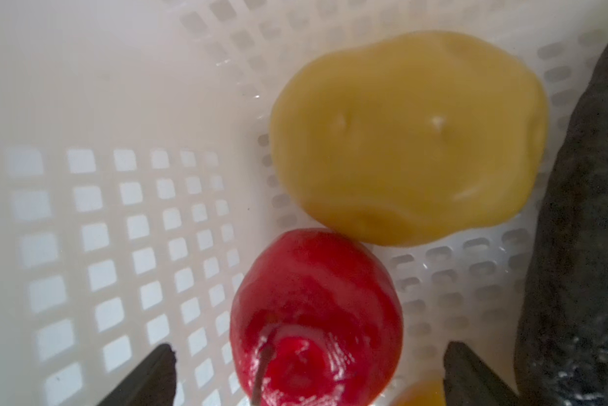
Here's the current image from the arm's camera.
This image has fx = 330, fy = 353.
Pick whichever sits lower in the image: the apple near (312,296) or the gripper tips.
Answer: the gripper tips
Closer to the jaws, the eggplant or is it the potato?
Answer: the potato
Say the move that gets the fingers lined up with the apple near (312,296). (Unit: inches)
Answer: right: 0.1in and up: 0.4in
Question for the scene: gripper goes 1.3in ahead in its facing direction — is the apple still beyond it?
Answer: no
